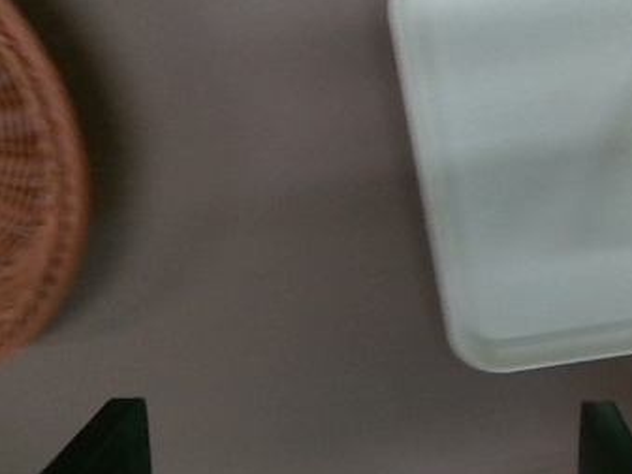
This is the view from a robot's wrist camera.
How much approach distance remains between the fingertips and the tray at <535, 34> in millimeters? Answer in JSON. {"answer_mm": 254}
Please give the horizontal and the vertical move that line up the jaws with the tray at <535, 34>. Give it in millimeters. Answer in JSON. Positive means left and up. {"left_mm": -74, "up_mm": 89}
